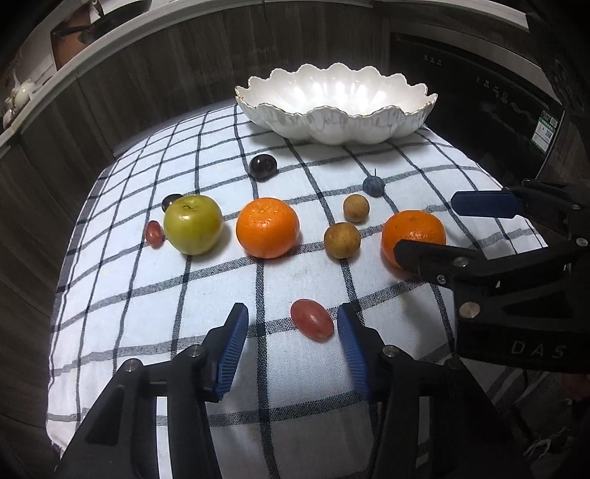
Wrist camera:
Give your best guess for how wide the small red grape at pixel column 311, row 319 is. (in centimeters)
I'd say 2.0 cm.

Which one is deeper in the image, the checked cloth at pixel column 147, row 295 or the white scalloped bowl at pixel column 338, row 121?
Probably the white scalloped bowl.

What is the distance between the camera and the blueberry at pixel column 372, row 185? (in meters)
The blueberry at pixel column 372, row 185 sits about 0.192 m away.

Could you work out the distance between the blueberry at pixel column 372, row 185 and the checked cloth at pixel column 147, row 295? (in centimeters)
Roughly 22.0 cm in a straight line.

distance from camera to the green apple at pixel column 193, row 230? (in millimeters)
Close to 150 mm.

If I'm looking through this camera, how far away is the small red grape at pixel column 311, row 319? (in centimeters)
Looks like 12.5 cm.

